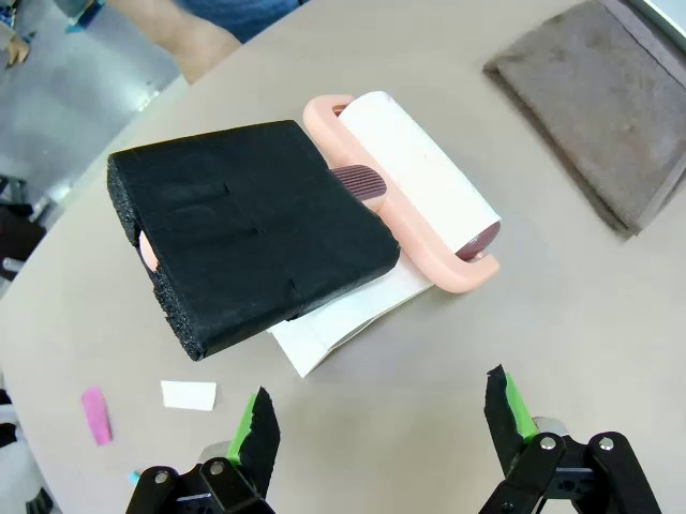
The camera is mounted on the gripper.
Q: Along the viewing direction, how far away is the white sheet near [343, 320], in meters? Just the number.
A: 0.159
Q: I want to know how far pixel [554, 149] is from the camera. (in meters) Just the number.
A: 0.230
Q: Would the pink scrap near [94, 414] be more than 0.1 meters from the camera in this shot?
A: Yes
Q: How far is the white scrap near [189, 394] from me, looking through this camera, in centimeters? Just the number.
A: 25.4
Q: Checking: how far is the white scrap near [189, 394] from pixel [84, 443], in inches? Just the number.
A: 5.5
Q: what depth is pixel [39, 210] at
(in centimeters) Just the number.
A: 130.2
